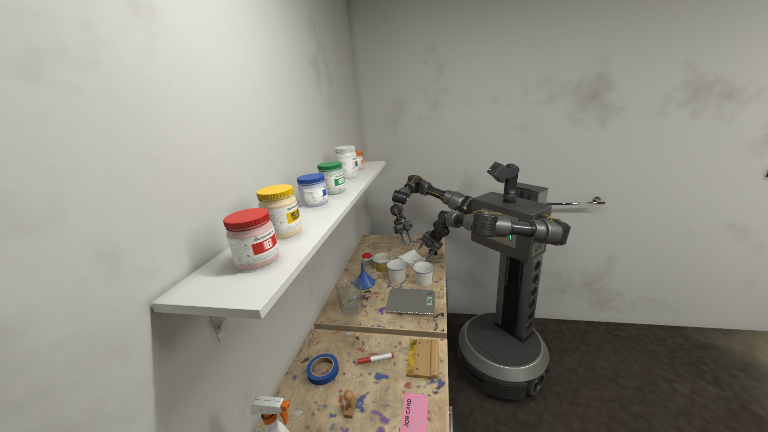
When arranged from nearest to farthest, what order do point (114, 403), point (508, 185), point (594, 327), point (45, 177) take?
point (45, 177)
point (114, 403)
point (508, 185)
point (594, 327)

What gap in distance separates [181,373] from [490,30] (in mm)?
2083

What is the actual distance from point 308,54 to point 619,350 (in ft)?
8.830

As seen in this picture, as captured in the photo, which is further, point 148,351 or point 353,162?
point 353,162

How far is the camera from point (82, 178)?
46.3cm

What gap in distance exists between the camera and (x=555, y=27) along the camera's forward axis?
1638 mm

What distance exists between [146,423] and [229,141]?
64.7 centimetres

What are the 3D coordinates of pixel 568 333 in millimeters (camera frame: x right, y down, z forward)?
(1407, 896, 2204)

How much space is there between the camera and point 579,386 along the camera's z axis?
1.812 meters

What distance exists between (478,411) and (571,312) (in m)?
1.169

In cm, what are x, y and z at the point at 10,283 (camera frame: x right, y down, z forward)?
(-49.8, 9.0, 38.5)

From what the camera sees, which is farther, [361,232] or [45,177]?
[361,232]

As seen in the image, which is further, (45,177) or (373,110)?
(373,110)

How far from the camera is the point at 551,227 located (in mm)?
1264

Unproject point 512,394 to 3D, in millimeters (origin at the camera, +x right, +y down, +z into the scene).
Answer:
(760, 1055, 1708)

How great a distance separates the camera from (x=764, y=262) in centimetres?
190.9

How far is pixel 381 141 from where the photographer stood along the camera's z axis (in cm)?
205.8

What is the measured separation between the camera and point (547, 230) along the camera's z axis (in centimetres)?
126.7

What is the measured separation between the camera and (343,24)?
1.715 metres

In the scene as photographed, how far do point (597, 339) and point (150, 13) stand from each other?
2.882m

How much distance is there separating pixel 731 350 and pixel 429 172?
2373mm

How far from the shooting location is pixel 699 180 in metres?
1.797

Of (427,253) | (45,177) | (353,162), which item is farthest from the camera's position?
(427,253)
